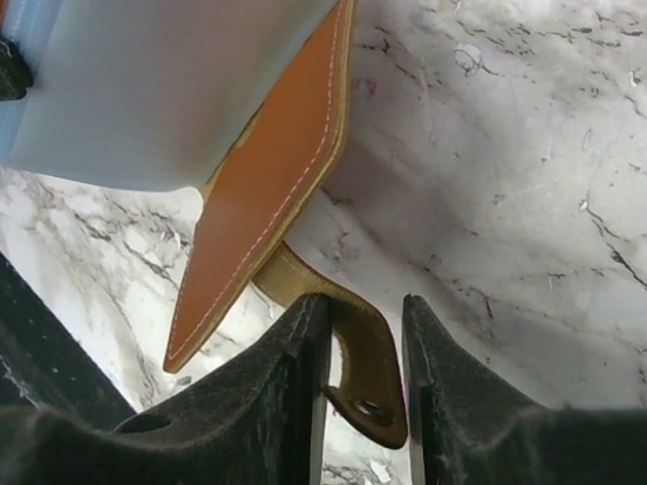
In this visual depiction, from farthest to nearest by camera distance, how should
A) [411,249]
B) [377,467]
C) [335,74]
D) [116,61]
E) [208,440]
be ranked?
[377,467], [411,249], [116,61], [335,74], [208,440]

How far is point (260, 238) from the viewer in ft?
0.446

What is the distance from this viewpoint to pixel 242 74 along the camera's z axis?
15.7 centimetres

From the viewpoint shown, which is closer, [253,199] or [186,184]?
[253,199]

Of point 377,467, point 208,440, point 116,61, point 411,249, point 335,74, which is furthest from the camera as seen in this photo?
point 377,467

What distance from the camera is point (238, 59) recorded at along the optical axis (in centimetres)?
15.4

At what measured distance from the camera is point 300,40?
15.1 centimetres

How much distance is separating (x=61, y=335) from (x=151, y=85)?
217mm

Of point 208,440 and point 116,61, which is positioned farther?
point 116,61

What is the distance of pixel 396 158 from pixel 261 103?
0.041 m

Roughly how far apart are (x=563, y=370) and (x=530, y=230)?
0.038m

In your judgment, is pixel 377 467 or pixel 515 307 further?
pixel 377 467

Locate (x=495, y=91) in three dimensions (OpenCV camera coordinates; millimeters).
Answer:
(44, -39, 149)

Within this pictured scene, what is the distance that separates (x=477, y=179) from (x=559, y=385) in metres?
0.059

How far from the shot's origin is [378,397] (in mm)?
144

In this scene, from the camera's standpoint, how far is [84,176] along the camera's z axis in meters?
0.181

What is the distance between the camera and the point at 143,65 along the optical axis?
0.153 meters

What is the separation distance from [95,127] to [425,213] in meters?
0.093

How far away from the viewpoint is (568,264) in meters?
0.145

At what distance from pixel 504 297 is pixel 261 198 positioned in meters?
0.070

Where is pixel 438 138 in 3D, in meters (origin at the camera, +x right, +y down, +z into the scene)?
(0.032, -0.029, 0.162)

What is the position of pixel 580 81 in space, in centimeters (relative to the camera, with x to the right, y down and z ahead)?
(6.1, -3.8, 13.5)

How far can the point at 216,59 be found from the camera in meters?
0.153
